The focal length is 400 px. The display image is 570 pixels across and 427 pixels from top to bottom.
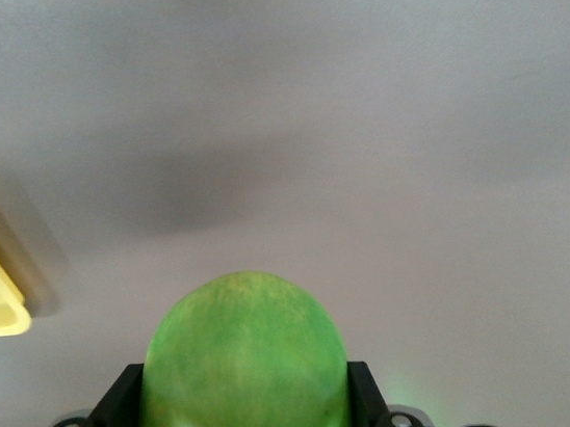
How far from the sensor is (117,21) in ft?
0.981

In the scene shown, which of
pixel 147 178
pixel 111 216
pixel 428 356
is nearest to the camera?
pixel 147 178

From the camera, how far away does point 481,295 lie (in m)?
0.449

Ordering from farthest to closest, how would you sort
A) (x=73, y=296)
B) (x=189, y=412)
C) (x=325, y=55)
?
(x=73, y=296), (x=325, y=55), (x=189, y=412)

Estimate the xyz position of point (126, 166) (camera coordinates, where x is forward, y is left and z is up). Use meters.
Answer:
(0.366, 0.145, 0.043)

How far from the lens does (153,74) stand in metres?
0.320

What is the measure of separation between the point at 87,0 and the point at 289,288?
0.271m

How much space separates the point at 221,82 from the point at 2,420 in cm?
67.8

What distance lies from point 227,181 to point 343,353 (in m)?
0.252

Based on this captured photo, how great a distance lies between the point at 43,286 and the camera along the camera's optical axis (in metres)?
0.454

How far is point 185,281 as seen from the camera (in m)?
0.444

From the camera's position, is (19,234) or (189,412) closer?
(189,412)

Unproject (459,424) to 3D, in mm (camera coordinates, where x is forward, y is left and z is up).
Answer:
(602, -265, -321)

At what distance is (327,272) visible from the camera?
434mm

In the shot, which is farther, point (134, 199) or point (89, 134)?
point (134, 199)

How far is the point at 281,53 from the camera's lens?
1.018 ft

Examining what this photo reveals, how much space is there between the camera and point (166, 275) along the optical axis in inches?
17.33

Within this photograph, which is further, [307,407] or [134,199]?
[134,199]

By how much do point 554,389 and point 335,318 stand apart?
0.337m

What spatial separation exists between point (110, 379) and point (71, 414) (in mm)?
133

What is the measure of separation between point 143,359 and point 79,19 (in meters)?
0.413

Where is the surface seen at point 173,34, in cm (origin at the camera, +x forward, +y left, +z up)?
(30.3, 8.4, 13.4)

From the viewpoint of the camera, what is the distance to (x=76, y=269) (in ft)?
1.437
